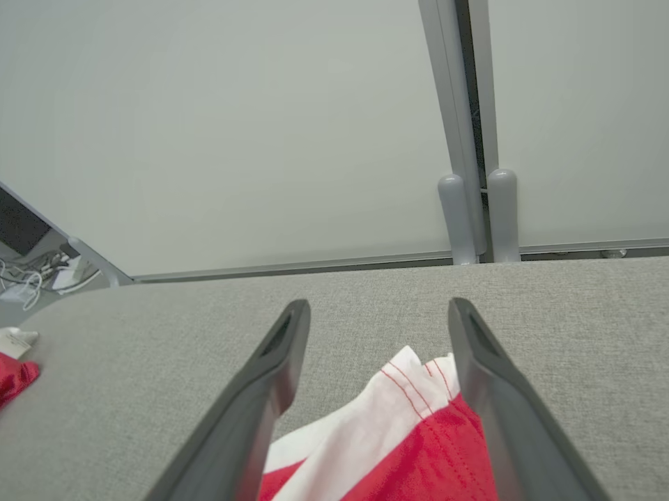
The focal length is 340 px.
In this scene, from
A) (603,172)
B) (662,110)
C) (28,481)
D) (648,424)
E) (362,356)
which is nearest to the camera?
(648,424)

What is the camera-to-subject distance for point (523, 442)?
0.058 meters

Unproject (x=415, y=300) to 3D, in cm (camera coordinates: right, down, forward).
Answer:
(5.1, 3.2, 21.2)

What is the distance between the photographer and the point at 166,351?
27.1 centimetres

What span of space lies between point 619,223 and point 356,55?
435 millimetres

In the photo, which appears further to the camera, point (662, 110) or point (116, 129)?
point (116, 129)

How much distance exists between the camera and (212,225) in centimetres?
74.4

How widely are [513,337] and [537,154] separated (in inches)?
14.16

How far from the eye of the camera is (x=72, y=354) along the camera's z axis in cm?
33.1

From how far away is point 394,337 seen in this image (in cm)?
19.3

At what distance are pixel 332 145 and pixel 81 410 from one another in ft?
1.370

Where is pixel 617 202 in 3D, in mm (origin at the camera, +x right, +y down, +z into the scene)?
(393, -68, 438)

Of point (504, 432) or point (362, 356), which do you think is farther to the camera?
point (362, 356)

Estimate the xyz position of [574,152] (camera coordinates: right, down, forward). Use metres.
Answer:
(0.303, -0.126, 0.411)

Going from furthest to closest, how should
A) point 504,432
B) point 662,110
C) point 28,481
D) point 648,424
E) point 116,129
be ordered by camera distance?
point 116,129 → point 662,110 → point 28,481 → point 648,424 → point 504,432

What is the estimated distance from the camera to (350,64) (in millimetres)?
429

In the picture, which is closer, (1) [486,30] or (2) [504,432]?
(2) [504,432]

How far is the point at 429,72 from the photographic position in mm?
409

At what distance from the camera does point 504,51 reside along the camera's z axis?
0.365 m

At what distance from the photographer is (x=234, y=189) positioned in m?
0.646

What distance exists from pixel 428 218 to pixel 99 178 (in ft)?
2.123

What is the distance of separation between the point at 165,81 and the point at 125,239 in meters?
0.489
